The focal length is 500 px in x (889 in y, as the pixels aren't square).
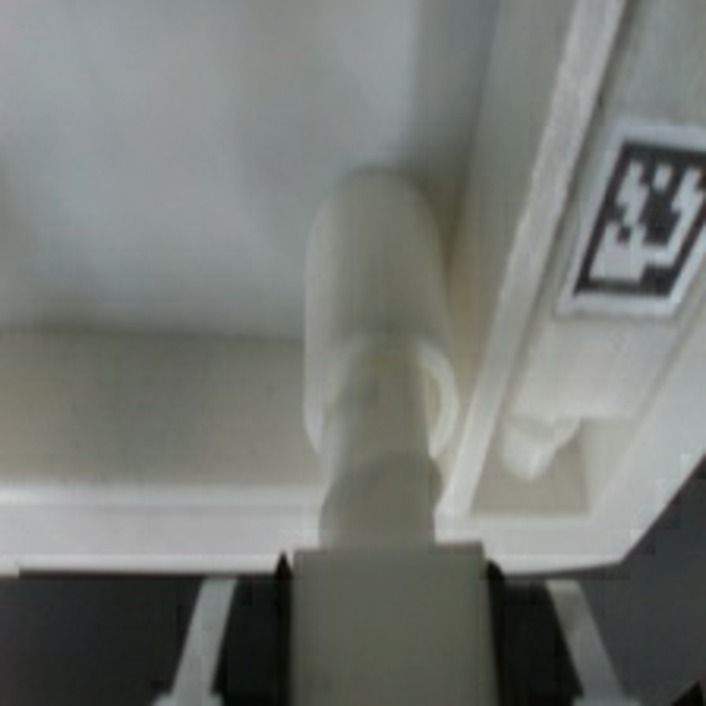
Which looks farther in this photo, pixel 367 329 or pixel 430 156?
pixel 430 156

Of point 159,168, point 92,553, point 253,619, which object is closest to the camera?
point 253,619

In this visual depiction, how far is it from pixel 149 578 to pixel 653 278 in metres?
0.192

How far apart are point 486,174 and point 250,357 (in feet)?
0.201

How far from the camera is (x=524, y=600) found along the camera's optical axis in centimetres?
8.0

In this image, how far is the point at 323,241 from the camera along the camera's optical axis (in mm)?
104

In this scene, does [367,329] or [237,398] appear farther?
[237,398]

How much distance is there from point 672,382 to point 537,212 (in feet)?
0.146

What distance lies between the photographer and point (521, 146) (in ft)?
0.275

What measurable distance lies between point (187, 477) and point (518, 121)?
0.080m

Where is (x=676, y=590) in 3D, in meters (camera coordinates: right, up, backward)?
(0.153, -0.066, -0.240)

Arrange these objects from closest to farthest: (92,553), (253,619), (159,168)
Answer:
(253,619) < (159,168) < (92,553)

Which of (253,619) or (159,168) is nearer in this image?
(253,619)

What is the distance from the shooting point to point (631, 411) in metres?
0.109

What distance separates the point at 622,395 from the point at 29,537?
0.454ft

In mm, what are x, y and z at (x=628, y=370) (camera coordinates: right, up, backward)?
(56, -3, -103)

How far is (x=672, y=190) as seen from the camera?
0.081 m

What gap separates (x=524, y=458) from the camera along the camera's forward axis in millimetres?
128

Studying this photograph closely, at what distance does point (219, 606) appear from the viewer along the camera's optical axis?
0.080m

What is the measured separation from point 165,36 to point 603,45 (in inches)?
2.85

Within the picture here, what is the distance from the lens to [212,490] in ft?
0.369

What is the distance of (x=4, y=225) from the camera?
0.107 metres

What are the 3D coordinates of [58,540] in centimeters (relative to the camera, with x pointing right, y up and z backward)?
(-7.4, -2.7, -12.3)
